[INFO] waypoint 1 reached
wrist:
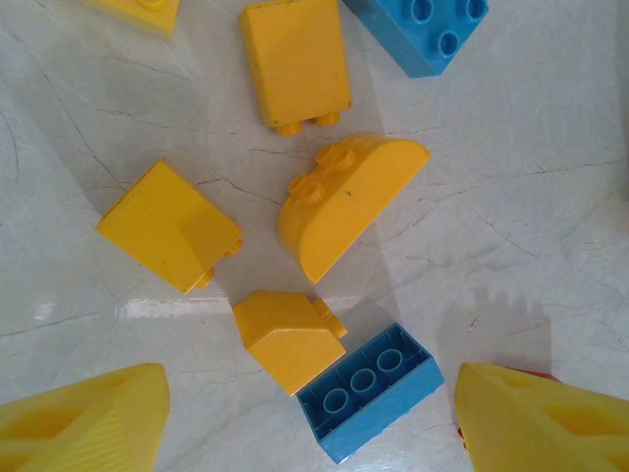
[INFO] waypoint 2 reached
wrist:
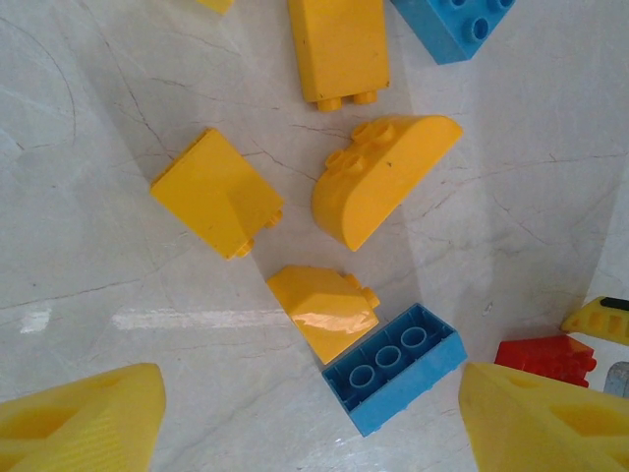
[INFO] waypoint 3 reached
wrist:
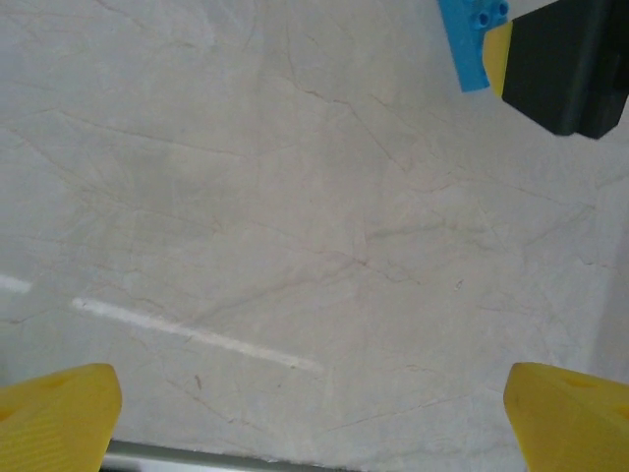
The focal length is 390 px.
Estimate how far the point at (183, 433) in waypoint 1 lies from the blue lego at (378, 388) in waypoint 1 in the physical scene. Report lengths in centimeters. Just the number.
9.3
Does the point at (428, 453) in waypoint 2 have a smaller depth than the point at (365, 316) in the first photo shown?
no
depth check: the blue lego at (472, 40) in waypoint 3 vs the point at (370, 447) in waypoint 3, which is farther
point at (370, 447) in waypoint 3
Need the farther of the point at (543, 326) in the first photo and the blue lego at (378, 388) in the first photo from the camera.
point at (543, 326) in the first photo
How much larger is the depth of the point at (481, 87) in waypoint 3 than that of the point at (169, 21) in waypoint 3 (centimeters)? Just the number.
5.9
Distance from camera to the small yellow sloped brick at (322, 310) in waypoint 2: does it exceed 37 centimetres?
no
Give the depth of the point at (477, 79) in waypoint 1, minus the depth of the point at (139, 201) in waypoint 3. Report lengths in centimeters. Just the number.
-2.6
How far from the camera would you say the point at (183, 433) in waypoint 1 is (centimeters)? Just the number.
17.8
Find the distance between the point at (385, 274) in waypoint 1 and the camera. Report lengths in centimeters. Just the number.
18.9
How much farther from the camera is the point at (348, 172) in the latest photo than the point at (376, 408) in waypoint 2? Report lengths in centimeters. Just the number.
6.7
